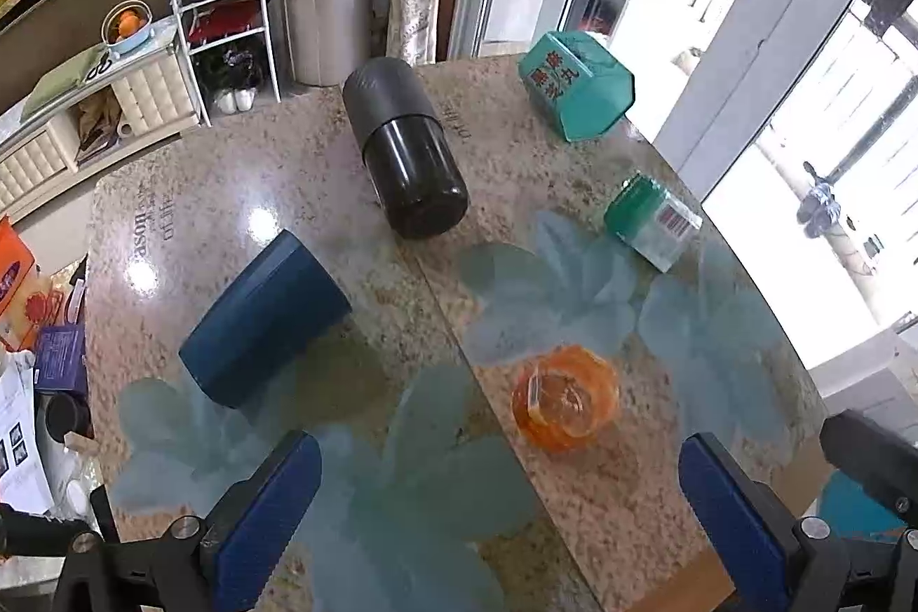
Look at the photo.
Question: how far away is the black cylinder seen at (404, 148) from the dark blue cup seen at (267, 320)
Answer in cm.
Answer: 16.6 centimetres

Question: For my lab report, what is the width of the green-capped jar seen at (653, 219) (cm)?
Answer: 7.6 centimetres

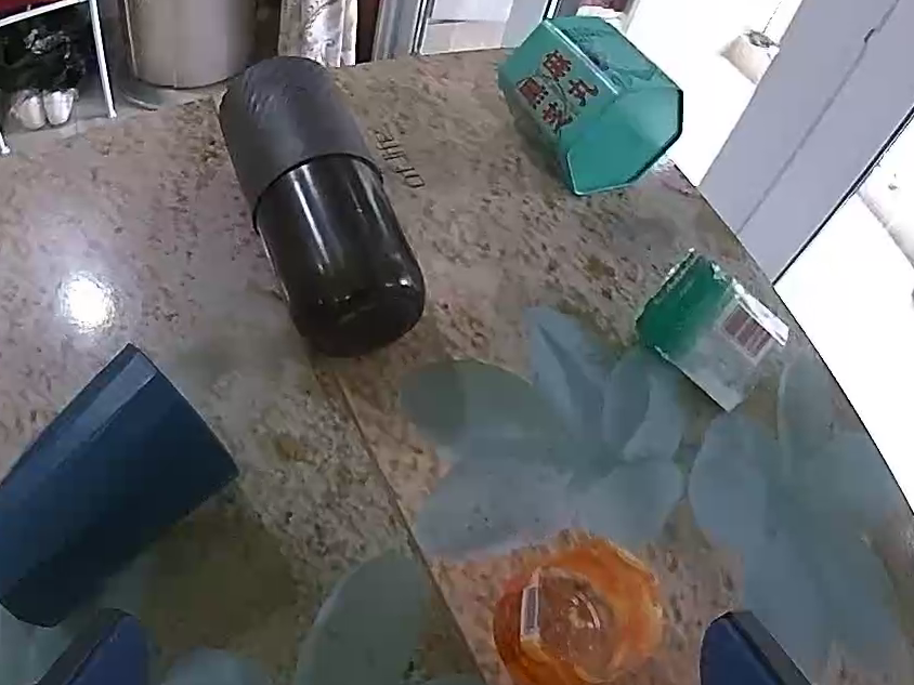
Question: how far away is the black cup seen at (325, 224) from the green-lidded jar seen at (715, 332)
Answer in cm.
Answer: 21.2 centimetres

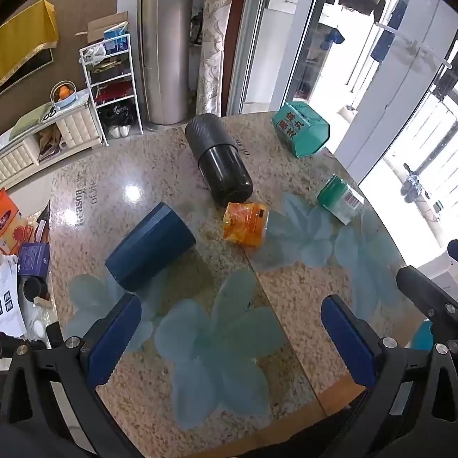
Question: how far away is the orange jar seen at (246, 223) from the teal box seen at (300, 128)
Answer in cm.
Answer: 24.4 centimetres

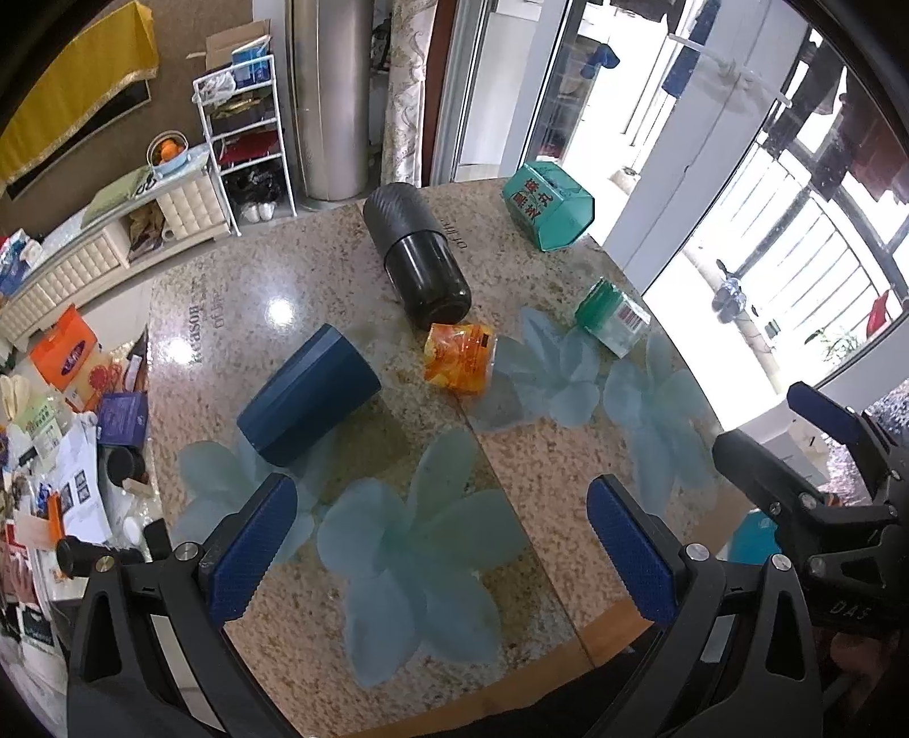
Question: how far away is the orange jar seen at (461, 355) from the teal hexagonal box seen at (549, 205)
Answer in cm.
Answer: 24.2 centimetres

